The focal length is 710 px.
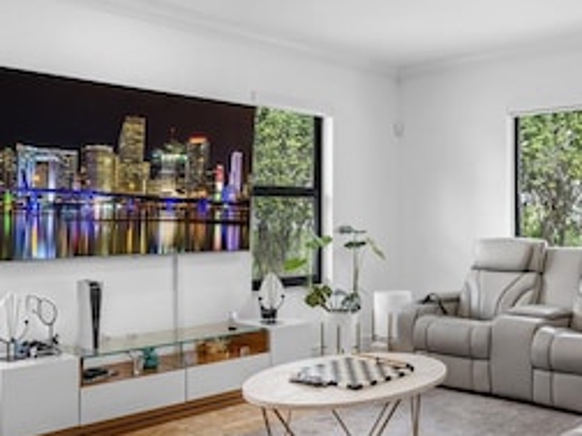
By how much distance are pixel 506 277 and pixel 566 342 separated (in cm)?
99

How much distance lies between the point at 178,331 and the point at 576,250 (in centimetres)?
288

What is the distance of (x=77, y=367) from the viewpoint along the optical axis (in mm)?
3849

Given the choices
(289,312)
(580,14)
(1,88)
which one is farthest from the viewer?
(289,312)

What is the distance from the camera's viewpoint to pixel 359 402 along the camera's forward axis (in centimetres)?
294

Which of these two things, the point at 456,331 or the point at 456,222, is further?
the point at 456,222

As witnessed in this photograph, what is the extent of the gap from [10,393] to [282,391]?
143 cm

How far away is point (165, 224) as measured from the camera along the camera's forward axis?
15.2 feet

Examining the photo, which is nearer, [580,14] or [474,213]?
[580,14]

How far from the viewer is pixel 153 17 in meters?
4.69

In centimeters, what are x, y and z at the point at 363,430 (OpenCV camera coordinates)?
(40, 116, 384)

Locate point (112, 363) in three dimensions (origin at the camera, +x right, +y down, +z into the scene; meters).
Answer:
(-1.05, 0.87, 4.28)

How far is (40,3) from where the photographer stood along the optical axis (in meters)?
4.18

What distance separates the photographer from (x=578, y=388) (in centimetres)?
416

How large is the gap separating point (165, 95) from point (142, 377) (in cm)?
178

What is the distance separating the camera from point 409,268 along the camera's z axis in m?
6.46

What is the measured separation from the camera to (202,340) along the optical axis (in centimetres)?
446

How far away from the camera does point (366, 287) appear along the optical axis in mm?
6220

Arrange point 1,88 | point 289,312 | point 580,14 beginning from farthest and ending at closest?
point 289,312 → point 580,14 → point 1,88

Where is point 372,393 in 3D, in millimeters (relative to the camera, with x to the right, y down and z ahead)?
(358, 751, 3014)

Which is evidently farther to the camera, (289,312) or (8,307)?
(289,312)

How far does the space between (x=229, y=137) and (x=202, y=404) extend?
1839 mm

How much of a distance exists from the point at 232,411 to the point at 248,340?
0.58 meters
